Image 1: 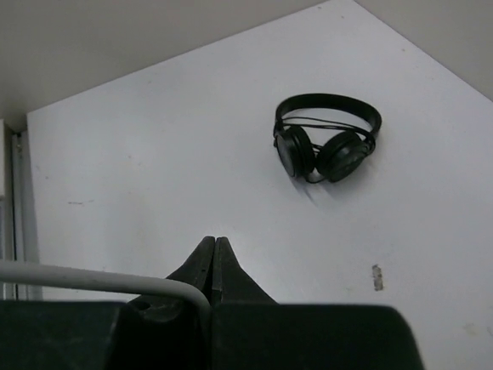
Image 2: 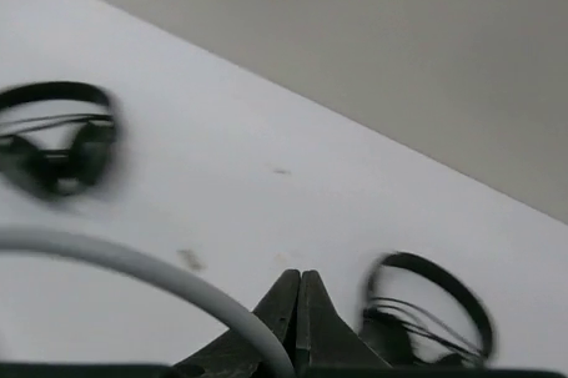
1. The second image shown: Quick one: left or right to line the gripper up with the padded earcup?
Left
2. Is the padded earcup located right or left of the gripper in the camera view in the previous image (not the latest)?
Right
